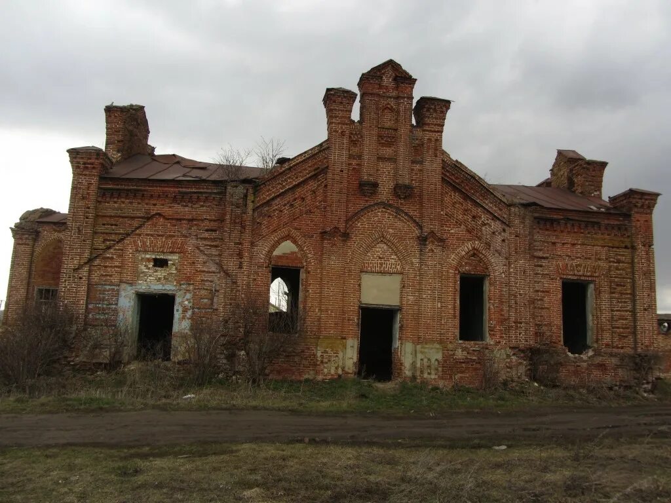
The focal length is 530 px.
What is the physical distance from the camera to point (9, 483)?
659 centimetres

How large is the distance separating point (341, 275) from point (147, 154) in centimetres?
881

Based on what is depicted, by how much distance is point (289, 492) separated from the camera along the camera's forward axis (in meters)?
6.48

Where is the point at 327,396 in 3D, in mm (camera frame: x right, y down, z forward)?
(-192, 3398, 12414)

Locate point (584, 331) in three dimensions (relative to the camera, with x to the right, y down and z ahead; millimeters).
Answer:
(7744, 2493, 16469)

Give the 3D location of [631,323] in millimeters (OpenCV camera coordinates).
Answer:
(8784, 2130, 15742)

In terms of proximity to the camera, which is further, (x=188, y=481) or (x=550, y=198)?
(x=550, y=198)

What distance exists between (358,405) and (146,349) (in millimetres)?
6350

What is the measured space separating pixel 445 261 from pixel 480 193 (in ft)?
7.58

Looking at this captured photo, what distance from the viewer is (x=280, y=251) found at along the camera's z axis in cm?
1423

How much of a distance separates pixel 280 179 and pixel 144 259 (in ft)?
13.8

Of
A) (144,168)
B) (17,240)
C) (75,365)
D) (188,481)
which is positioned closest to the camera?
(188,481)

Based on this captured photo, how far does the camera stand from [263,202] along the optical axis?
46.9 ft

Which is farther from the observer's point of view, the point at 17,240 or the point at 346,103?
the point at 17,240

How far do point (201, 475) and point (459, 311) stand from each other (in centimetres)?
950

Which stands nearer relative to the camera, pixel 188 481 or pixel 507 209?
pixel 188 481

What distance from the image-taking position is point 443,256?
575 inches

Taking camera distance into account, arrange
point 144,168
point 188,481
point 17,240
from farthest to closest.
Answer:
point 17,240 > point 144,168 > point 188,481

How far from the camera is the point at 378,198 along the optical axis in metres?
14.6

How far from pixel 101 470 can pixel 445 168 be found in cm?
1145

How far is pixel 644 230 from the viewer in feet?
52.9

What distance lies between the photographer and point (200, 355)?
1307cm

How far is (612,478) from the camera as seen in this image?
7344mm
